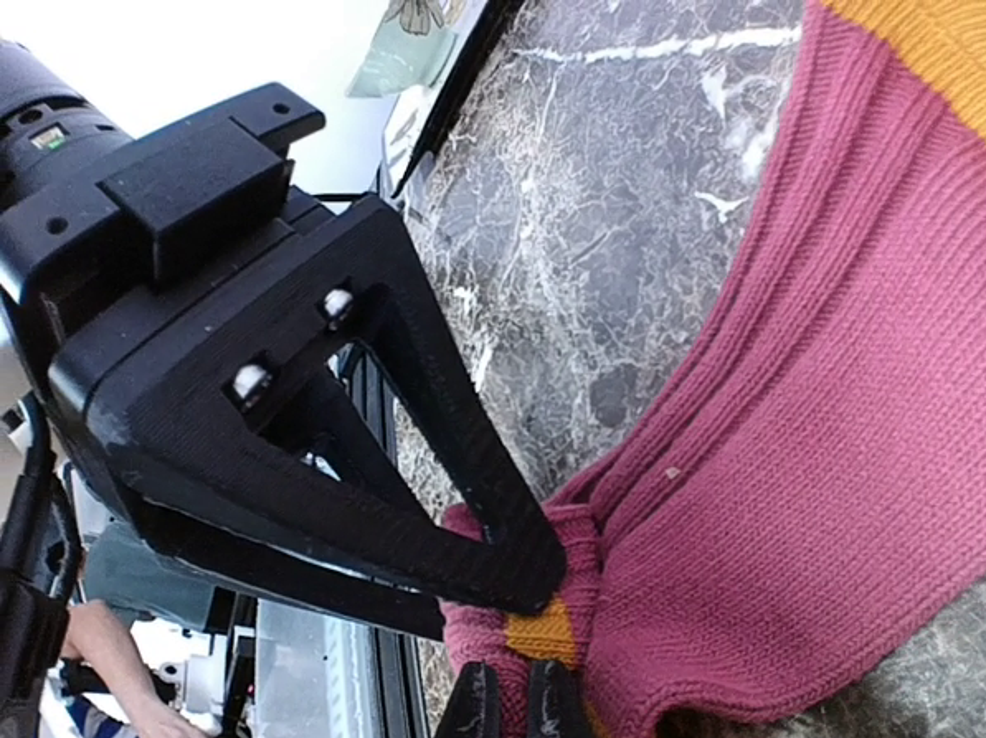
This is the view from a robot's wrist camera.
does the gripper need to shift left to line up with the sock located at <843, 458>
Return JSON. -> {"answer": false}
